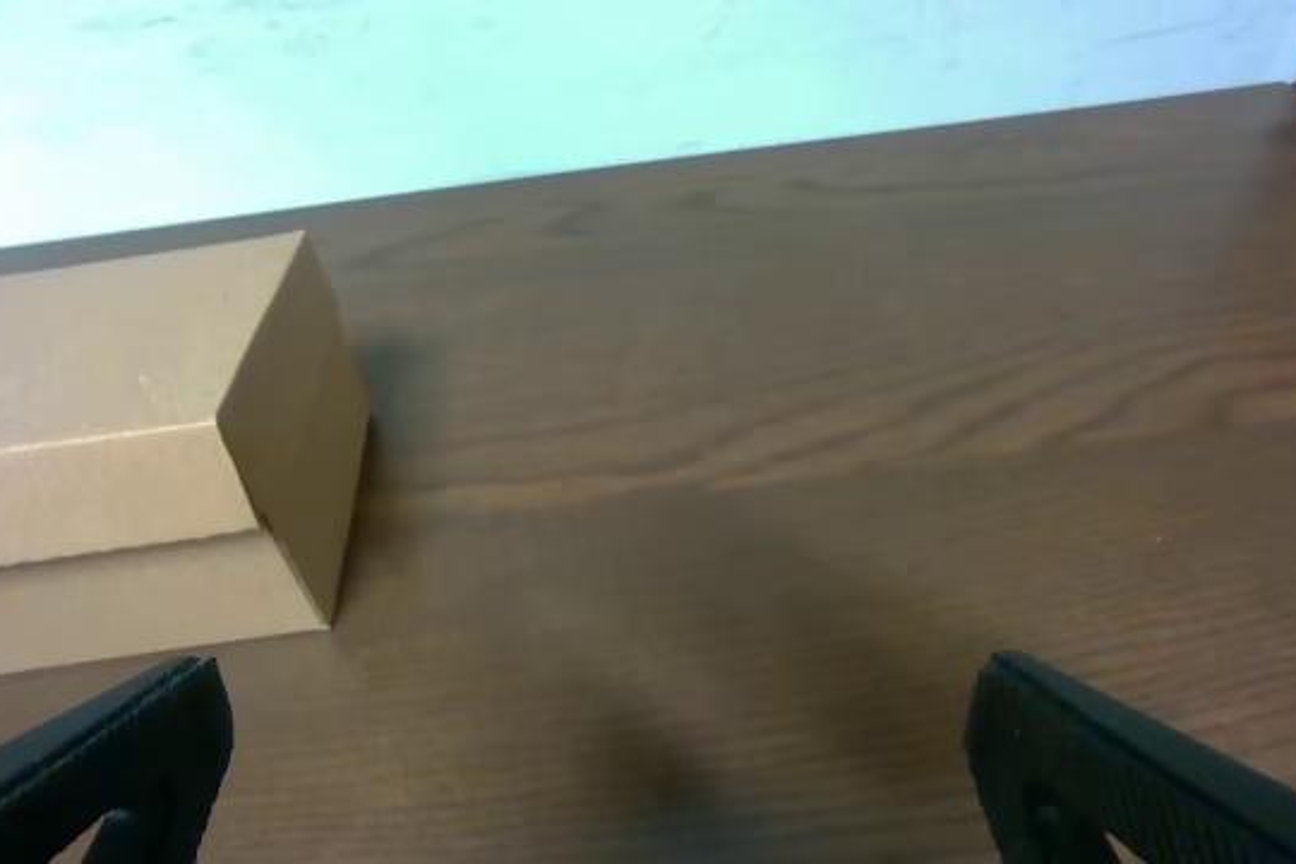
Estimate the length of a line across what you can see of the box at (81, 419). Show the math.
True size ≈ 15.6 cm
Edge pixels: (61, 270), (114, 656)
Size in pixels = sqrt((114 - 61)^2 + (656 - 270)^2) = 390 px
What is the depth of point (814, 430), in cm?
35.1
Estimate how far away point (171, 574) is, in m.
0.264
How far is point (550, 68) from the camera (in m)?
0.554
